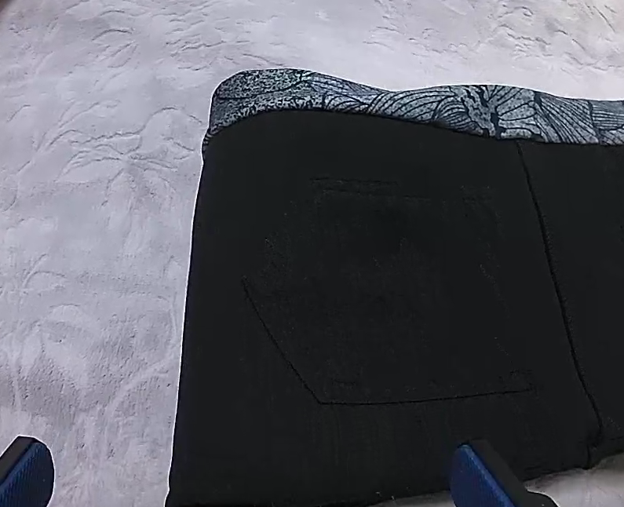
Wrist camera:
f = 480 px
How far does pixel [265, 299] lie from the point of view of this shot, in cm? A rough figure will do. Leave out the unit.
19

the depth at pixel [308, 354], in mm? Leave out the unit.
179

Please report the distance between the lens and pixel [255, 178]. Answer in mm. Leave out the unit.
204

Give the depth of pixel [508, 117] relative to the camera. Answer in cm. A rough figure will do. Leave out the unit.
24

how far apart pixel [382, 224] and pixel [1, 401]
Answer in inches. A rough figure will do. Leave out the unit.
8

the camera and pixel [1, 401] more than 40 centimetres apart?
No.

